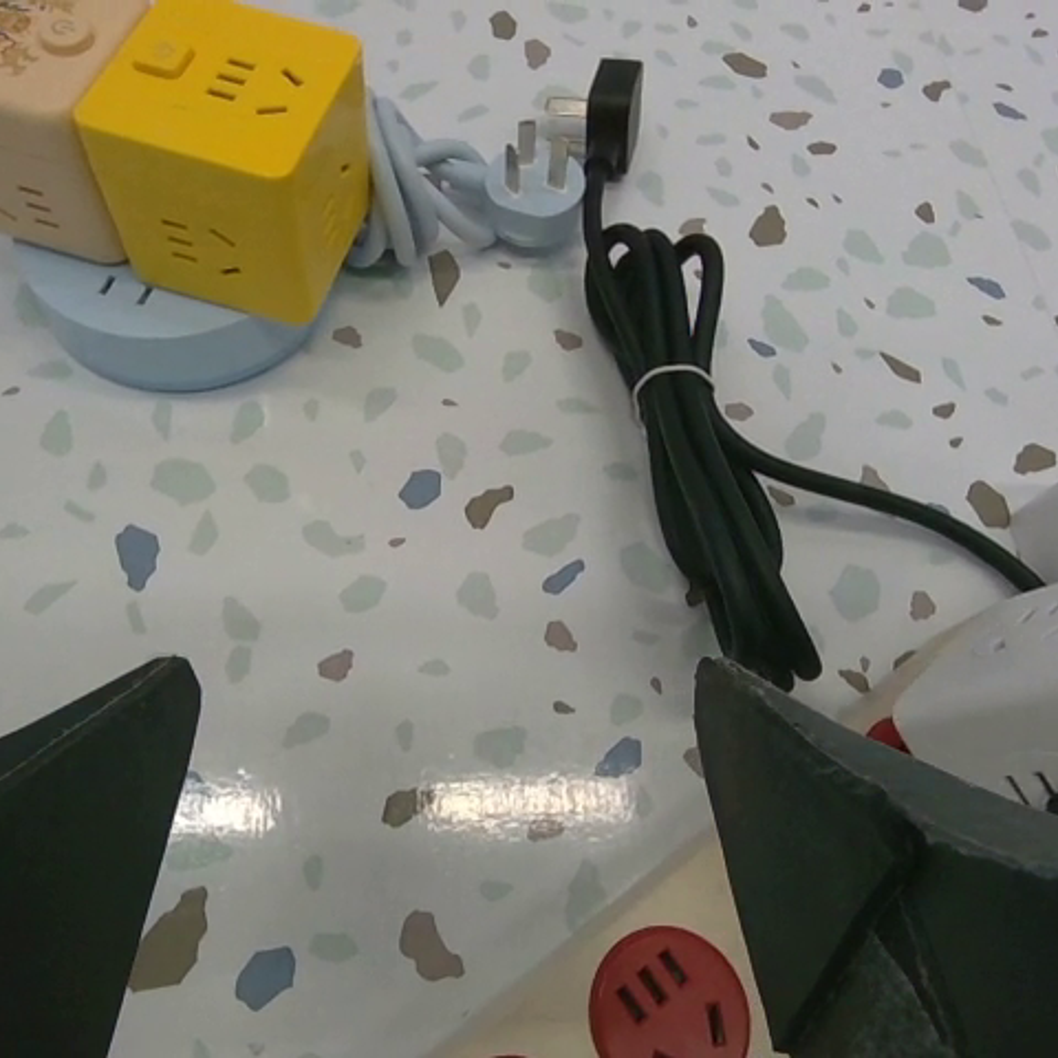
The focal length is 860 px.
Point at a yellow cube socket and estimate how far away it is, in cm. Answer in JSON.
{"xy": [223, 122], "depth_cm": 21.7}
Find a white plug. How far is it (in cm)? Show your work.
Pixel: (532, 181)
Opposite edges: (534, 122), (534, 250)
Apparent size = 250 - 122 = 128 px
Actual size ≈ 4.3 cm
Depth = focal length * actual size / apparent size = 860 * 4.3 / 128 = 28.9 cm
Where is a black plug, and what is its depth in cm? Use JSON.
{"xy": [611, 115], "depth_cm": 32.1}
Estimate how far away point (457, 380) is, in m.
0.30
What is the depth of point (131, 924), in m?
0.12
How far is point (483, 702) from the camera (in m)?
0.25
